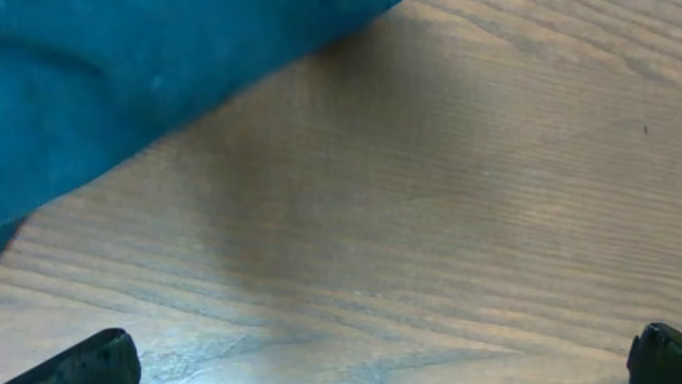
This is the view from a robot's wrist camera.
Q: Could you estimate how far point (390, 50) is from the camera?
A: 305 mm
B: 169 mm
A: A
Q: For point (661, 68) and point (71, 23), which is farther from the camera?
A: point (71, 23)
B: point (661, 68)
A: B
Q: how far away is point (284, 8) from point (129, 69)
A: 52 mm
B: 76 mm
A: B
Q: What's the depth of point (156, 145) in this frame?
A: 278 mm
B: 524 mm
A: A
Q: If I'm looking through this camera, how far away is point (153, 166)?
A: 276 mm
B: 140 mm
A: A
